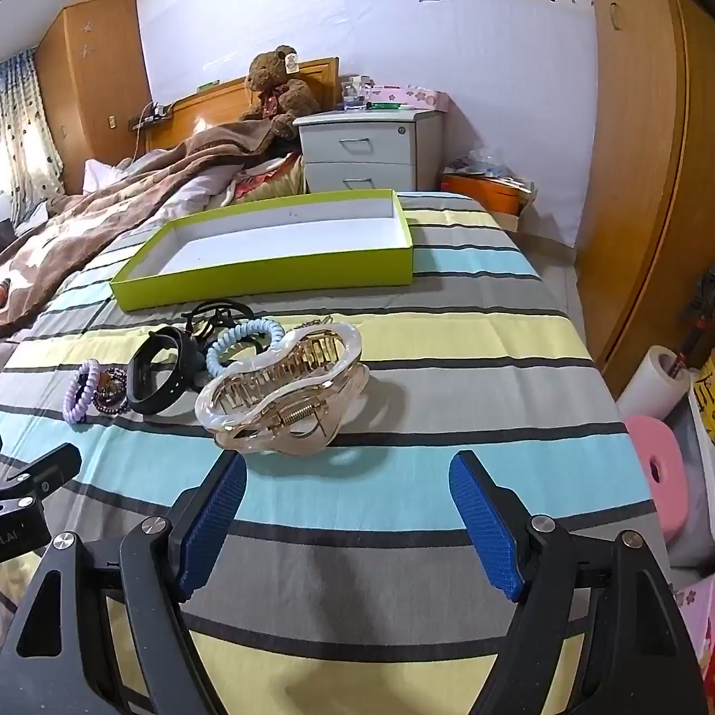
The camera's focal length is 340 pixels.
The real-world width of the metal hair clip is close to 79 millimetres.
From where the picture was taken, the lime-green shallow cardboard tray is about 325 millimetres away.
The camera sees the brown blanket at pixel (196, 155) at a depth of 909 millimetres.
